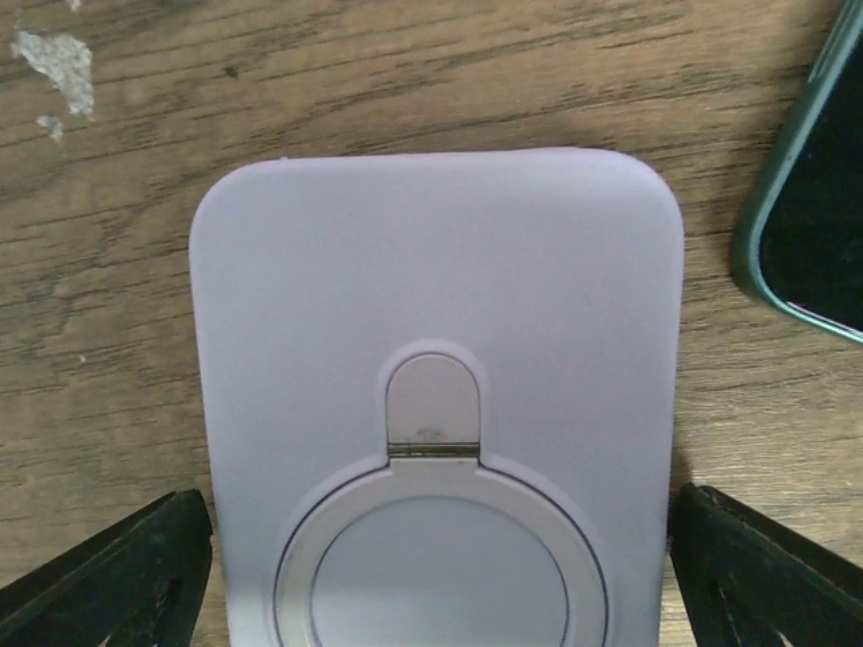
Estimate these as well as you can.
1. whats the distance to the phone from the gripper fingers
3.0 inches
